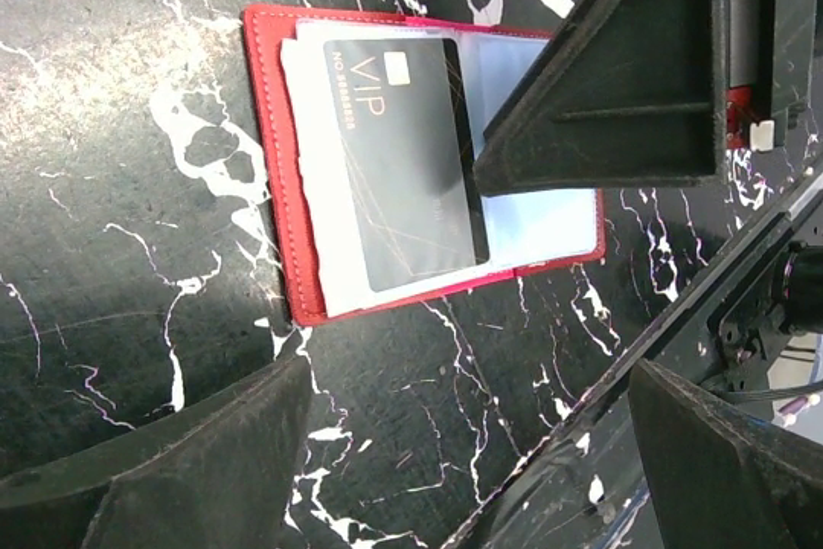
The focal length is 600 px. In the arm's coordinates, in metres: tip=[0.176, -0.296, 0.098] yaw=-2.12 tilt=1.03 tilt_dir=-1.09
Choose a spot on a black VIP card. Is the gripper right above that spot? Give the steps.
Black VIP card: pixel (398, 87)
Going straight down, the gripper lands at: (320, 343)
Offset right in the picture ≈ 0.022 m
Offset up in the picture ≈ 0.091 m
Picture right, in the arm's axes = (cos(yaw), sin(yaw)) = (cos(-2.12), sin(-2.12)) = (-0.522, -0.853)
Picture up, in the arm's axes = (-sin(yaw), cos(yaw)) = (0.853, -0.522)
Move = offset right × picture right + offset up × picture up = 0.022 × (-0.522, -0.853) + 0.091 × (0.853, -0.522) = (0.066, -0.066) m
New position = tip + move = (0.176, -0.296) + (0.066, -0.066) = (0.242, -0.362) m
Length of the move = √(0.066² + (-0.066)²) = 0.093 m
Lined up (within 0.02 m)? 0.093 ≥ 0.02, so no
